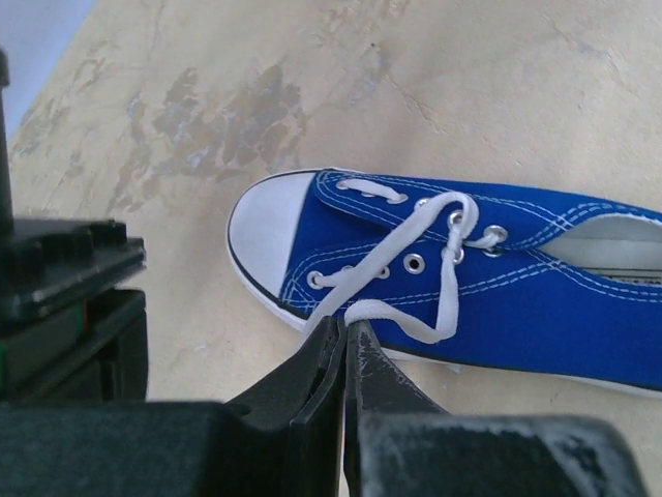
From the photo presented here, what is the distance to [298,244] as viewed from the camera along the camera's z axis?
0.225 meters

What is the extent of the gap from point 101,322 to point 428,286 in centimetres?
12.7

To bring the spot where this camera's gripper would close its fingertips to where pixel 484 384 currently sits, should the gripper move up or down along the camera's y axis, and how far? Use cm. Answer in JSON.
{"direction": "down", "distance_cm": 3.8}

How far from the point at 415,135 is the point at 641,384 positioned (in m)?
0.174

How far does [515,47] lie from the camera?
0.829ft

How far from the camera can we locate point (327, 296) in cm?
21.1

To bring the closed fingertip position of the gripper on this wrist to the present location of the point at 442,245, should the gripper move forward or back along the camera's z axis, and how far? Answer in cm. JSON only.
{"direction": "forward", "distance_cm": 3.7}

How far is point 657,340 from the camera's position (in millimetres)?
146

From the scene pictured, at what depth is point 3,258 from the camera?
9.3 cm

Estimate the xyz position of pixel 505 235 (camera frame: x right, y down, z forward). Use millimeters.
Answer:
(68, -5, 168)

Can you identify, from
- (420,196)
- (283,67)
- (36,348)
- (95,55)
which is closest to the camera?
(36,348)

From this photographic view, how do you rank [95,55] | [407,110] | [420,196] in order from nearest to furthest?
[420,196]
[407,110]
[95,55]

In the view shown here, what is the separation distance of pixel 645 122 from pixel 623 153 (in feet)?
0.065

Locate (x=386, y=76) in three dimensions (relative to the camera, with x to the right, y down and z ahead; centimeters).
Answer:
(3.6, -11.1, 28.6)

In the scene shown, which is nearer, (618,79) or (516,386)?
(516,386)

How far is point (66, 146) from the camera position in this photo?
1.340ft

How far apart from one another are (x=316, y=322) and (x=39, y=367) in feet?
0.454

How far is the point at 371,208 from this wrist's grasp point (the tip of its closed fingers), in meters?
0.070

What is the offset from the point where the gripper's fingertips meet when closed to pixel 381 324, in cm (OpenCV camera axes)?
(1.6, 0.7, 4.4)

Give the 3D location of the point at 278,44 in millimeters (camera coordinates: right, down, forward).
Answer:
(-38, -153, 337)

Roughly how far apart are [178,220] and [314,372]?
0.256m

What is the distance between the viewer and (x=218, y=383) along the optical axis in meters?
0.269

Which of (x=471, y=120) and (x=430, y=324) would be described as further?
(x=471, y=120)

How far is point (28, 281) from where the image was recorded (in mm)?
95

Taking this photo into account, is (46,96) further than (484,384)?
Yes

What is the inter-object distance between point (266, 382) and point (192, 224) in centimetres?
24.4

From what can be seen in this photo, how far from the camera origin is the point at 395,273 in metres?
0.198
